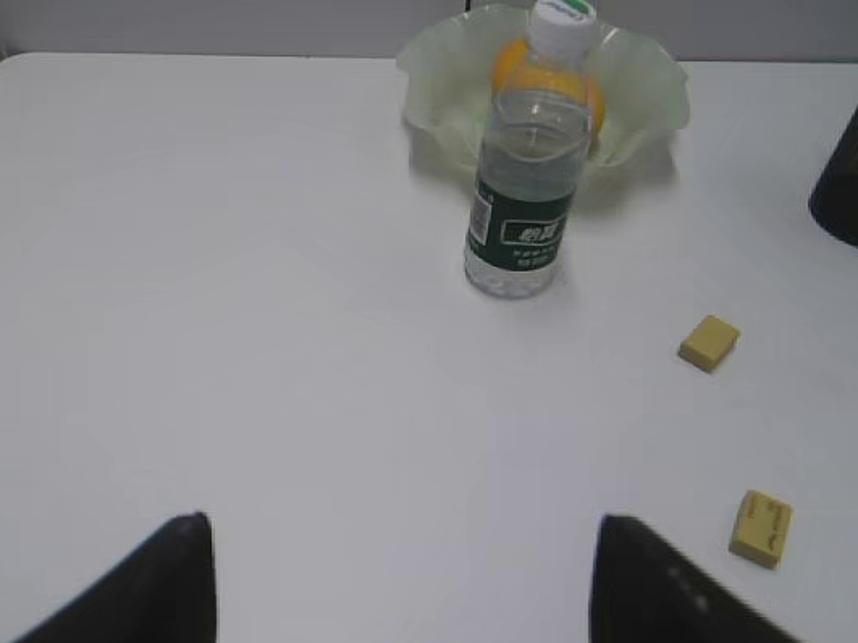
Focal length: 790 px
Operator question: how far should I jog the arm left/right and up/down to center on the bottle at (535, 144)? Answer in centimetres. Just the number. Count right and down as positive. (+7.6, -2.7)
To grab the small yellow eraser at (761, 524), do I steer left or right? right
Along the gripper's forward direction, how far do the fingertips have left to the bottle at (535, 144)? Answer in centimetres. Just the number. 33.3
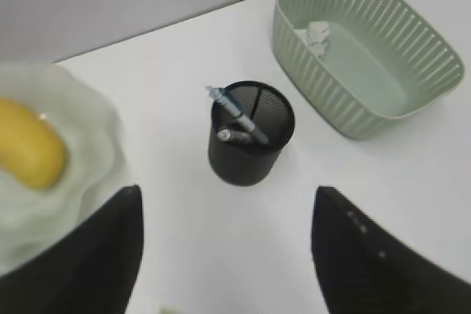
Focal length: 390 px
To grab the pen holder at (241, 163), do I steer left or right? right
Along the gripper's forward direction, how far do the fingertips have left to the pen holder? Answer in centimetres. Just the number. 23.4
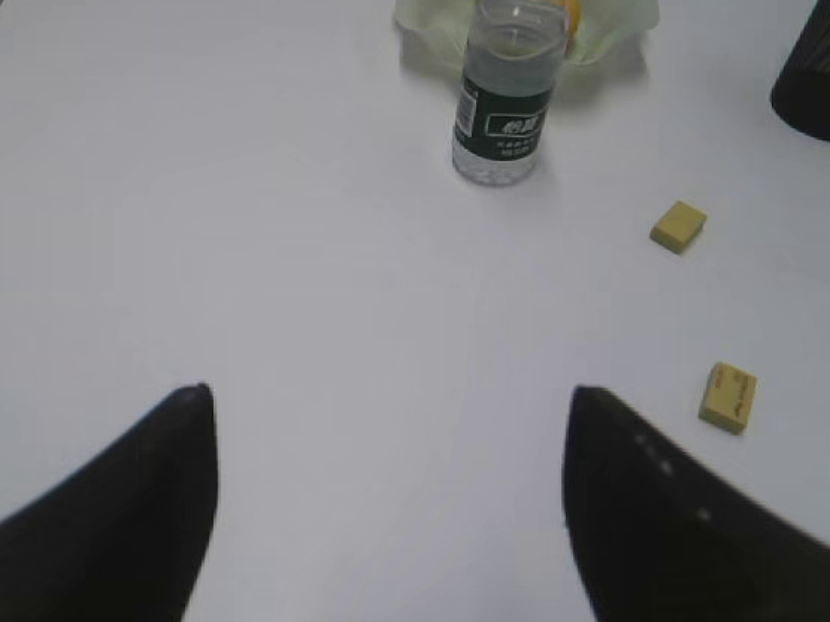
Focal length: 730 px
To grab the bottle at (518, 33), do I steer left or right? right
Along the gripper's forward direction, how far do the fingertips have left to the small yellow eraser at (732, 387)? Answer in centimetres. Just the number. 23.6
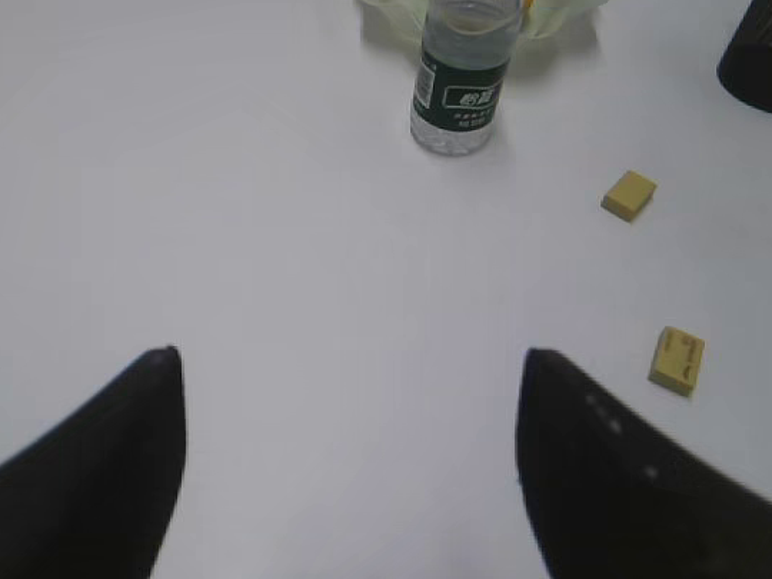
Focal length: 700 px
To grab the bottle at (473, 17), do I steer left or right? right
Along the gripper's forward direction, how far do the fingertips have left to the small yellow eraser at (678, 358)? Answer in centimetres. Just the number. 23.0
